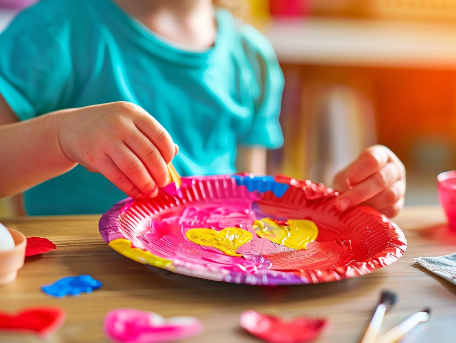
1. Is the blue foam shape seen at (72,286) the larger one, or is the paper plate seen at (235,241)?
the paper plate
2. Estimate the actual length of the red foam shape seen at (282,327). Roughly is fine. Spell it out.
five centimetres
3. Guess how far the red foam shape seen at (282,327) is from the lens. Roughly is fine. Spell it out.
forty-four centimetres
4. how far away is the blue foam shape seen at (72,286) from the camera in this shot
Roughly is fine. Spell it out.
forty-seven centimetres
